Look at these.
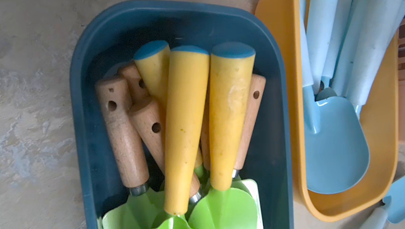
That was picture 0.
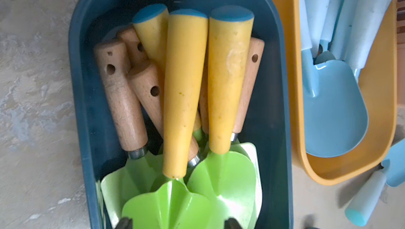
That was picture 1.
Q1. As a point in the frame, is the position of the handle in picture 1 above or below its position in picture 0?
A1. Above

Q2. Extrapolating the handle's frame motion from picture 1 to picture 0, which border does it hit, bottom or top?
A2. Bottom

